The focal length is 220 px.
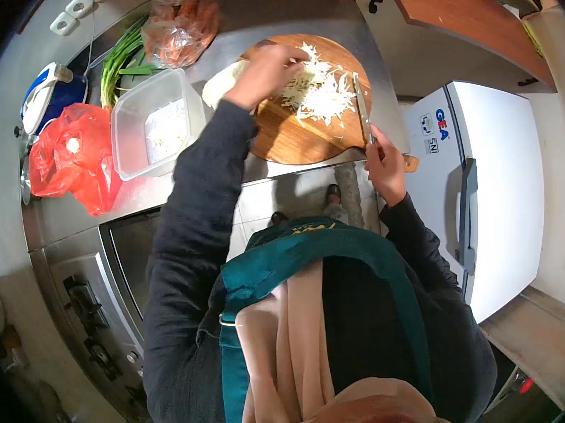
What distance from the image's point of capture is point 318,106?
0.390m

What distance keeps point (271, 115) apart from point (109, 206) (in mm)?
472

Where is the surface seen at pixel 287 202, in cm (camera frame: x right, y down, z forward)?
(2.9, -5.3, 128.3)

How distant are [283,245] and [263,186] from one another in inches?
41.03

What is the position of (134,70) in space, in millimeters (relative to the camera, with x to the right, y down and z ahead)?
(-411, -377, 391)

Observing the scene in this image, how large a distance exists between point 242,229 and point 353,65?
43.75 inches

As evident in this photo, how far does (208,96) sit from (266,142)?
14.4cm

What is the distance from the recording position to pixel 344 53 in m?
0.369

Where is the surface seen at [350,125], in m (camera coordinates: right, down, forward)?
(0.134, -0.174, 0.398)

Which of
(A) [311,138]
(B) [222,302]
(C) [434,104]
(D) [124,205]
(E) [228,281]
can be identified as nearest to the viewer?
(B) [222,302]

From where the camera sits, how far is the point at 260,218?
130.3 cm

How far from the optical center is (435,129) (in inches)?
21.21

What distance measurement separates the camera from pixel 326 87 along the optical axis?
1.265 ft

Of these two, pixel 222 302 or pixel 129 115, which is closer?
pixel 222 302

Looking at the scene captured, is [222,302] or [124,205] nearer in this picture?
[222,302]

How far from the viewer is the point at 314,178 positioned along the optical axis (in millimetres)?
1259

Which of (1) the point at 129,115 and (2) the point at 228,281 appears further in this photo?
(1) the point at 129,115

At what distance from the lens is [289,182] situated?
4.163 ft

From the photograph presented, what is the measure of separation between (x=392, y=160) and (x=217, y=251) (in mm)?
298

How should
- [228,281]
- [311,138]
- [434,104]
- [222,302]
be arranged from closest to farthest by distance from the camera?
[222,302] → [228,281] → [311,138] → [434,104]

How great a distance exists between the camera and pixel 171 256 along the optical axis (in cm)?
23.3

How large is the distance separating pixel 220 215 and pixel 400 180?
27.5 centimetres

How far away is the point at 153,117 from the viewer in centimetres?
42.3
